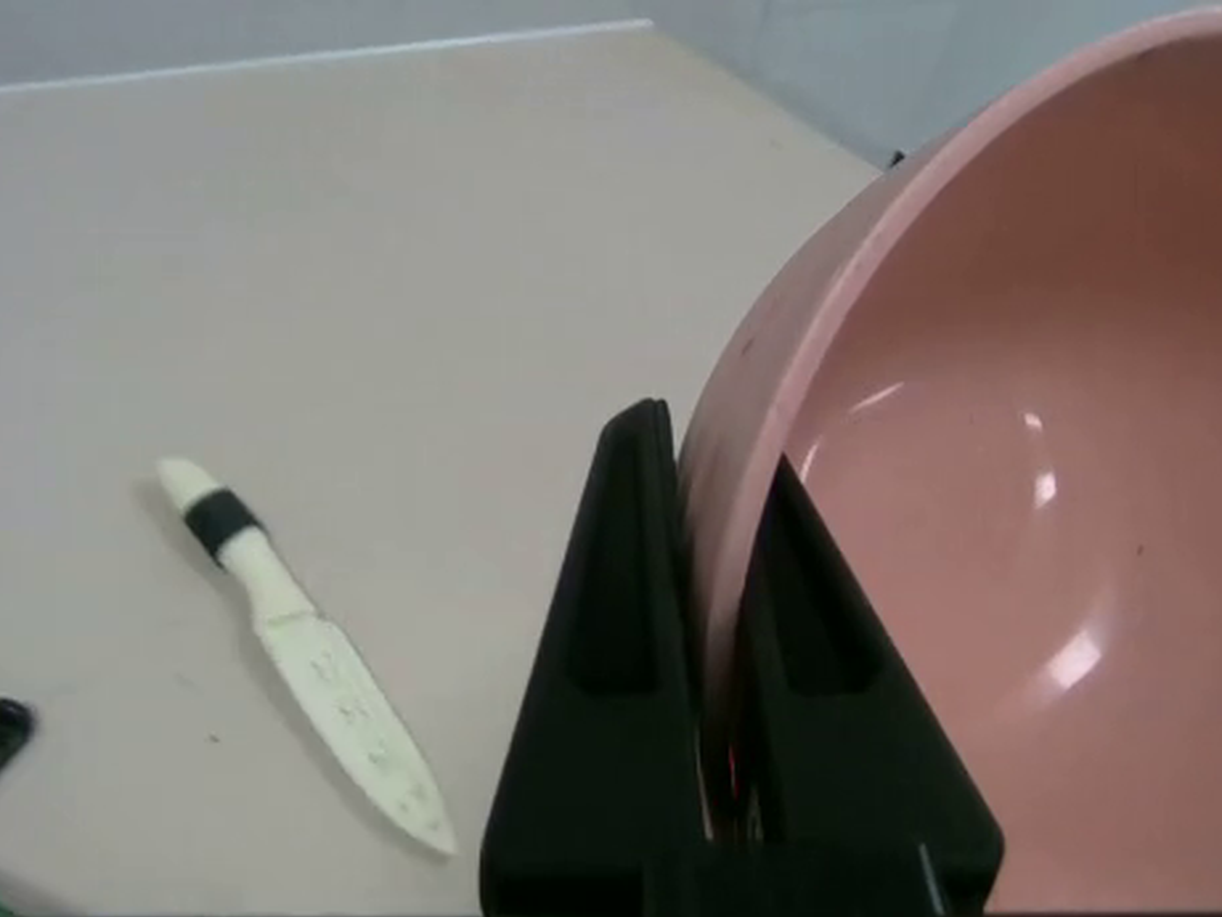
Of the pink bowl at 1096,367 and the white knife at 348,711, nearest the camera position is the pink bowl.
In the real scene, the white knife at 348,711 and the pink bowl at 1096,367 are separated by 27.2 centimetres, point to point.
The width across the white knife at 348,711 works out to 2.7 centimetres.
